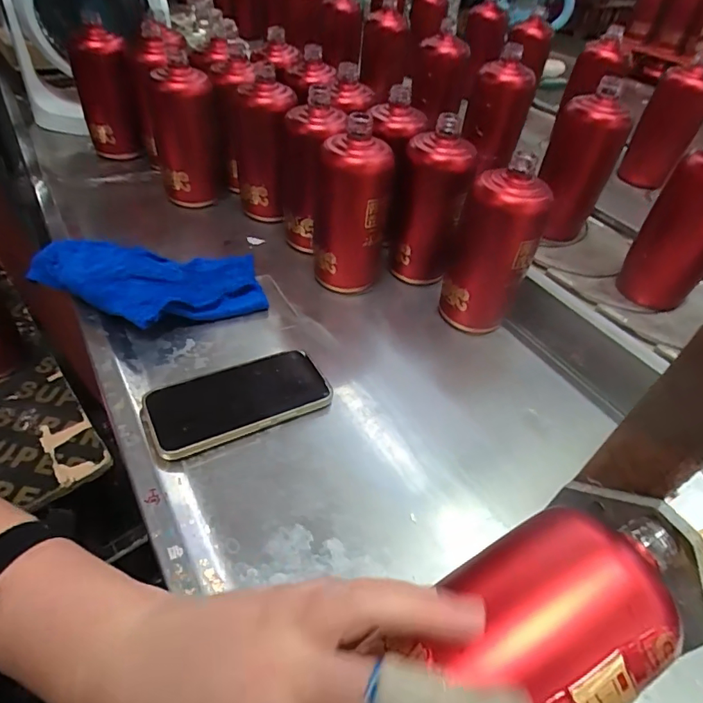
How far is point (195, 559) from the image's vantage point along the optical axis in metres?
0.327

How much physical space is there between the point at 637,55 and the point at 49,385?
1704 mm

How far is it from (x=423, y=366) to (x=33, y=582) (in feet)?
1.222

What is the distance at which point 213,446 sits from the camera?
39.1 centimetres

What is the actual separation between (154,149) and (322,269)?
1.048 ft

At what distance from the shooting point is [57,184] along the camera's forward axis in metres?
0.656

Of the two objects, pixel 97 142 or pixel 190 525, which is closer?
pixel 190 525

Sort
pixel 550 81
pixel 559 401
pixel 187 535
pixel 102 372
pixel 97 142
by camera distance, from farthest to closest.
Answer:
pixel 550 81, pixel 97 142, pixel 559 401, pixel 102 372, pixel 187 535

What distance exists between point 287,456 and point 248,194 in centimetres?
38.8

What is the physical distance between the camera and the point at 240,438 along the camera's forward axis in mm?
402

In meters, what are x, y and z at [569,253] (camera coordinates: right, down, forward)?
(0.295, -0.133, 0.641)

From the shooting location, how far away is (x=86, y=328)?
1.533 ft

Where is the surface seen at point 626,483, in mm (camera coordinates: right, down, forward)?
(157, 75, 270)

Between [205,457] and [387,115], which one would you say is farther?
[387,115]

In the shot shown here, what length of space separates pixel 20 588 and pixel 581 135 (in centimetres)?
67.6

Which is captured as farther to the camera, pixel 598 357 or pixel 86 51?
pixel 86 51

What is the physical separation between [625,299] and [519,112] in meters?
0.307

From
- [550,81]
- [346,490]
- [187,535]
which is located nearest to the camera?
[187,535]

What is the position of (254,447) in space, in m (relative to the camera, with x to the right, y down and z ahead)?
(-0.082, 0.081, 0.401)

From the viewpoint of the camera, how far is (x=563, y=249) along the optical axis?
642mm

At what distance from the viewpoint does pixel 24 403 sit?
0.591 meters

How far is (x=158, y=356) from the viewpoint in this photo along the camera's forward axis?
461mm

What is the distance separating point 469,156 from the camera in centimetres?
50.5
